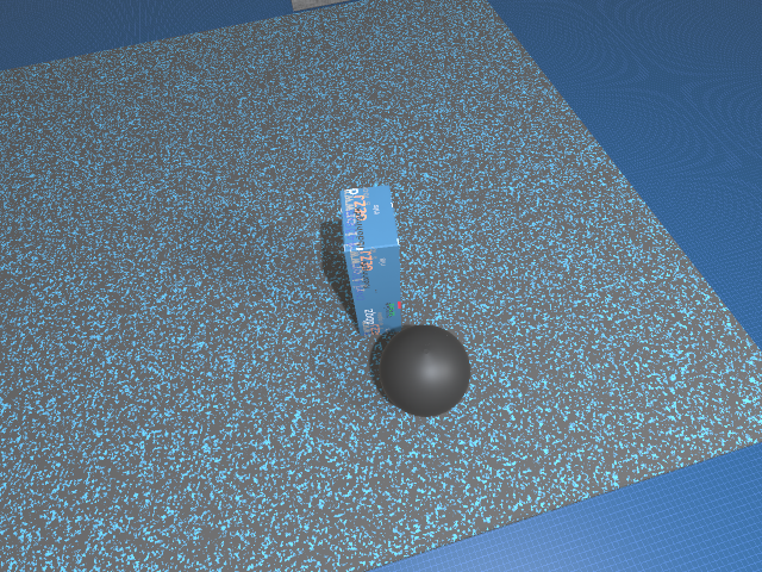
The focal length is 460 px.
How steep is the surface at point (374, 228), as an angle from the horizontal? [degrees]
around 0°
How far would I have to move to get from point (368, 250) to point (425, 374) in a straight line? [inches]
around 3.0 in
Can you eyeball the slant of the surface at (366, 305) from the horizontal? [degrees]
around 90°
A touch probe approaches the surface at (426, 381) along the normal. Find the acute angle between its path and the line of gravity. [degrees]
around 36°
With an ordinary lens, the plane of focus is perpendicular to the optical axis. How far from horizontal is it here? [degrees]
around 32°
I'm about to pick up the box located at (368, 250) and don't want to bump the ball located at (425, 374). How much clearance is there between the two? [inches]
around 0.6 in
